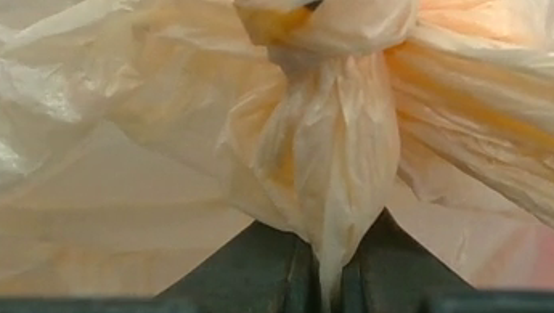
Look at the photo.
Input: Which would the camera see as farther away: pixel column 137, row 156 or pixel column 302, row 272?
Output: pixel column 137, row 156
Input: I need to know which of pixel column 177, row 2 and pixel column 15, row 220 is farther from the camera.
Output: pixel column 15, row 220
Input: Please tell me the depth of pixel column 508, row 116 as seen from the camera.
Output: ~0.109 metres
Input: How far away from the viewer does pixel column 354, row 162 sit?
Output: ~0.096 metres
